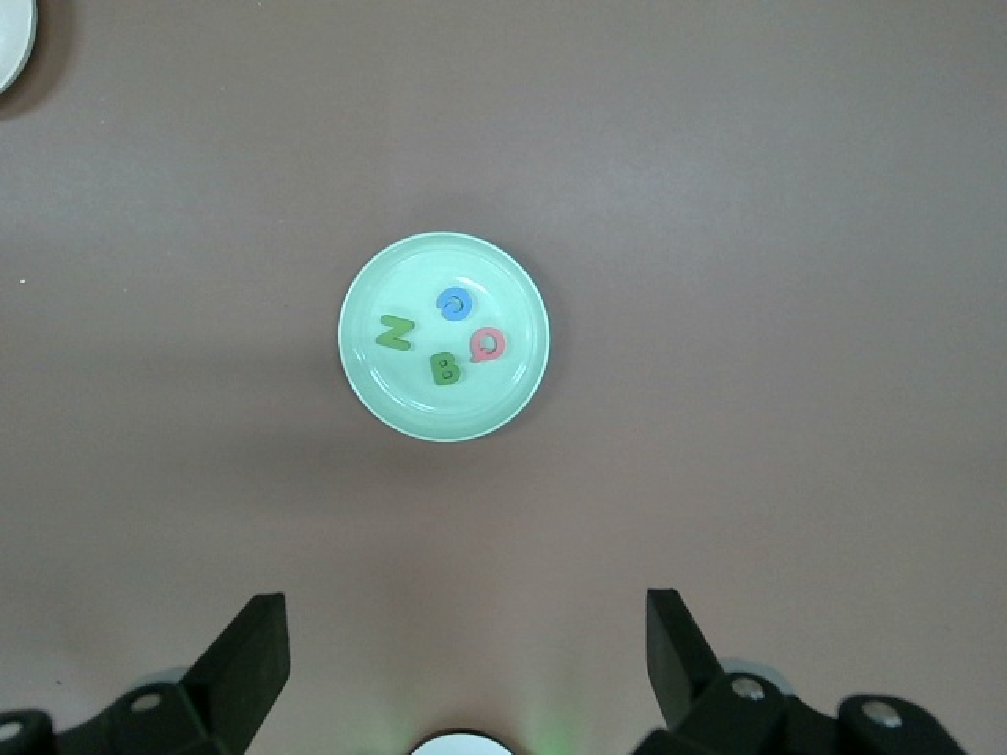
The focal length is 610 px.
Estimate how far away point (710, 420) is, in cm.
60.7
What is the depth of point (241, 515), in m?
0.635
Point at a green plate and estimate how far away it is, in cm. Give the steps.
Location: (442, 321)
Opposite edges: (339, 337), (548, 337)
Apparent size = 548 - 339 = 209 px
Physical size ≈ 19.7 cm
Depth = focal length * physical size / apparent size = 610 * 19.7 / 209 = 57.5 cm
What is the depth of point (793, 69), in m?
0.546
